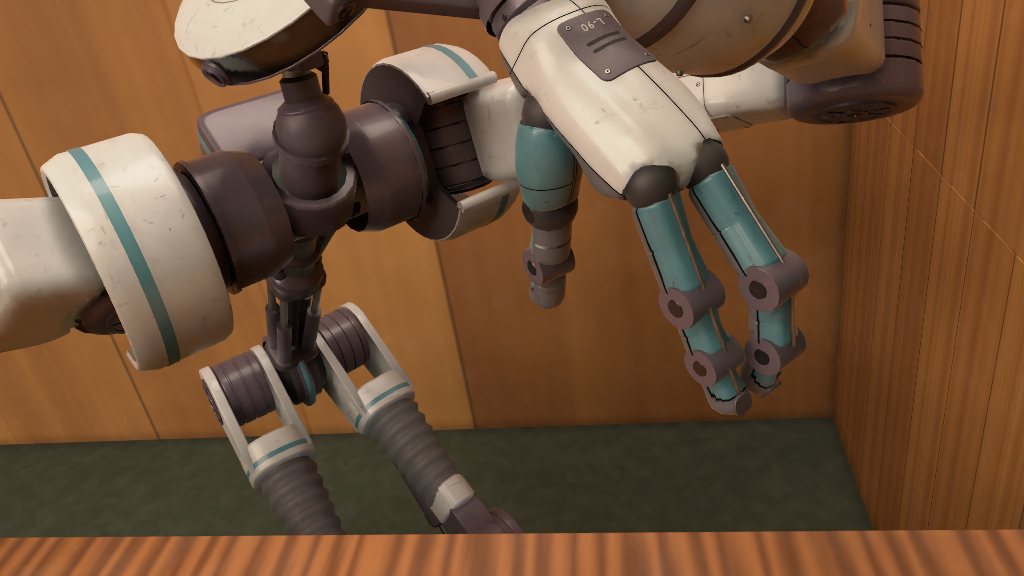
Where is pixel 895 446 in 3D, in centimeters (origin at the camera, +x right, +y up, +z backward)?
(73.5, -30.4, -149.8)

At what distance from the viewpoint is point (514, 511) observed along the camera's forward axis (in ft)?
6.28

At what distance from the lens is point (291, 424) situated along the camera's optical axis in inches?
47.16

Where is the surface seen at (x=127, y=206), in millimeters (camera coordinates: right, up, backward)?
(-347, 74, -705)

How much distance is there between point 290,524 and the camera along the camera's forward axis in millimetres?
1133

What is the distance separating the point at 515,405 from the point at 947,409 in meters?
1.16

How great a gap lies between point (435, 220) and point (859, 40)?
0.54m

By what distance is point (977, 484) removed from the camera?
1.11 metres

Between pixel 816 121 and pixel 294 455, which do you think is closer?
pixel 816 121

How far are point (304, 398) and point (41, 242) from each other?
24.75 inches

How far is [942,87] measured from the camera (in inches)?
45.01

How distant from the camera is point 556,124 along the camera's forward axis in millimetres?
365

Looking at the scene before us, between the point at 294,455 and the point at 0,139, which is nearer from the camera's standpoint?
the point at 294,455

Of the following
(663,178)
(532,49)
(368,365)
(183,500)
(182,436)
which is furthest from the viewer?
(182,436)

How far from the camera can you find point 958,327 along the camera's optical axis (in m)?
1.14

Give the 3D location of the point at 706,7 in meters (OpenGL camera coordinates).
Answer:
(0.114, 0.165, -0.459)

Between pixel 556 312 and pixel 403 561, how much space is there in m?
1.36

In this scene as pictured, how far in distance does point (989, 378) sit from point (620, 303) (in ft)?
3.22

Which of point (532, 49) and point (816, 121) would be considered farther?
point (816, 121)

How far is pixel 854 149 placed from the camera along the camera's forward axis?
1.65 m

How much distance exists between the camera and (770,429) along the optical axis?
80.12 inches

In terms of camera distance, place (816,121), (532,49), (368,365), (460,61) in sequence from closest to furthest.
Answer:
(532,49), (816,121), (460,61), (368,365)

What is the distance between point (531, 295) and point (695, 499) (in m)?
1.53
